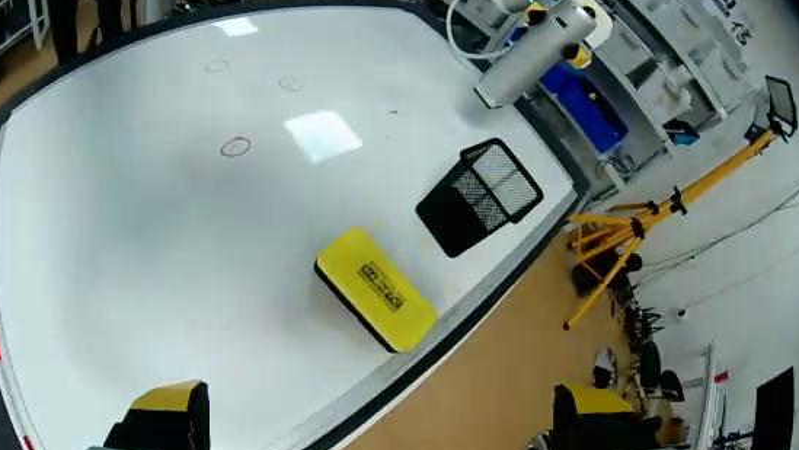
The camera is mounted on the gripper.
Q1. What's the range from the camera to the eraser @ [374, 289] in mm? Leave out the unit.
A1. 251

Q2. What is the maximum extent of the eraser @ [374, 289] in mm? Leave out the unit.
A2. 111

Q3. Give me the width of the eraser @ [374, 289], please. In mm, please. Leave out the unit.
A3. 53

